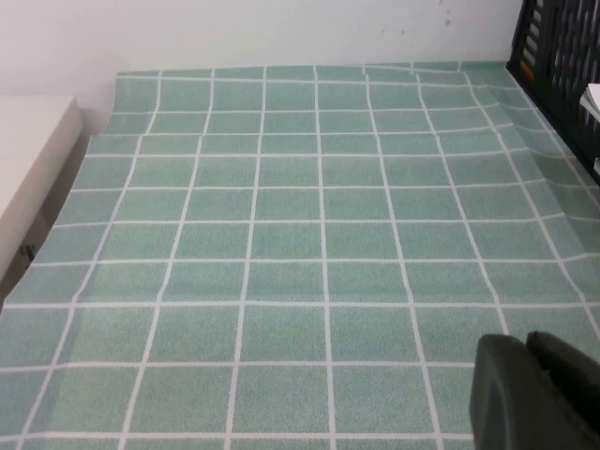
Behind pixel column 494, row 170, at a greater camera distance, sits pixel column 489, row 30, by 12.8 cm.
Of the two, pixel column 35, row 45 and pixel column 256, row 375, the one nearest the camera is pixel column 256, row 375.
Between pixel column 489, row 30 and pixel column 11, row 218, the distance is 46.2 cm.
